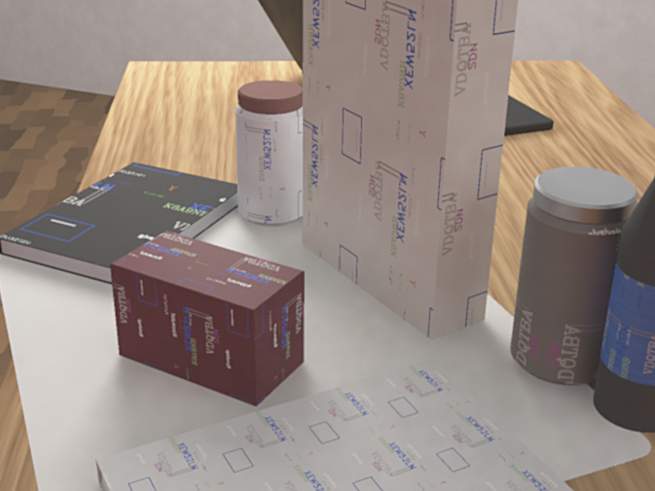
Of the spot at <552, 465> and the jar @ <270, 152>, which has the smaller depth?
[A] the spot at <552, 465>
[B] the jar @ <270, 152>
[A] the spot at <552, 465>
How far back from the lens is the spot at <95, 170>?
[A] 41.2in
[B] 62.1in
[A] 41.2in
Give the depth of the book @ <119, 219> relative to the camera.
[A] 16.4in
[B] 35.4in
[B] 35.4in
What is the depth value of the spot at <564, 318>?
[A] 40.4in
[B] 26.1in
[B] 26.1in
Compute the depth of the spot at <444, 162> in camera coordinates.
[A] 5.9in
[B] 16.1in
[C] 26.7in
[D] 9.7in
[C] 26.7in
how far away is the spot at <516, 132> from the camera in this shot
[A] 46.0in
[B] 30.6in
[A] 46.0in
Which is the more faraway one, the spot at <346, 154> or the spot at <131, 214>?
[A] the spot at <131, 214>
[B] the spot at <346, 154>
[A] the spot at <131, 214>
